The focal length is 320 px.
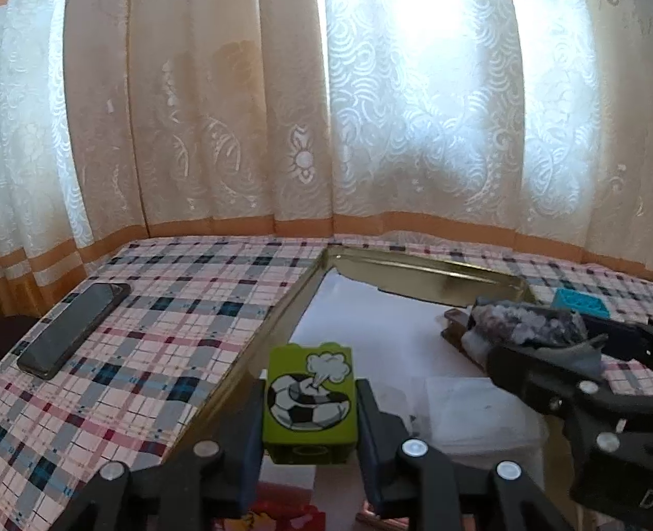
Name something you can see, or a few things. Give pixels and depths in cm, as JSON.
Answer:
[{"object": "red packet", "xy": [277, 530], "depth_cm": 8.9}, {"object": "plaid-covered table", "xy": [153, 349], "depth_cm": 24.2}, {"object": "green block", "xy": [309, 403], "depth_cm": 9.7}, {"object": "phone", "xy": [73, 330], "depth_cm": 24.7}]

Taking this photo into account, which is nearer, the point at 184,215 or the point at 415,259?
the point at 415,259

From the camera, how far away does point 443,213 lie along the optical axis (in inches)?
17.15

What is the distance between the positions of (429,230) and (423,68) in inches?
9.30

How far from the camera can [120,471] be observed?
54 millimetres

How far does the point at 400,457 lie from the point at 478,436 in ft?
0.35

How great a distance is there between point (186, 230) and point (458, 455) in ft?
1.58

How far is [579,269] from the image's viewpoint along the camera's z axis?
39.2 centimetres

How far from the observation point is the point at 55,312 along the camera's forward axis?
0.940ft

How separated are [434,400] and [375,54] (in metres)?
0.38

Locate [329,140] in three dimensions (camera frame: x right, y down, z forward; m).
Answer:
(0.006, -0.162, 0.387)

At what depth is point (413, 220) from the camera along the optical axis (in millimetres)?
453

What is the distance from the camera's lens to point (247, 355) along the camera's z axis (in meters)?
0.17

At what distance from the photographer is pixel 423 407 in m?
0.18

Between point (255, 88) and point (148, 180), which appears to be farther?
point (148, 180)

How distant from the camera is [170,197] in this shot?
449 mm

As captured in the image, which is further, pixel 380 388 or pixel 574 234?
pixel 574 234

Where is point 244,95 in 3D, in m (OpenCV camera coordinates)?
(-0.104, -0.232, 0.371)
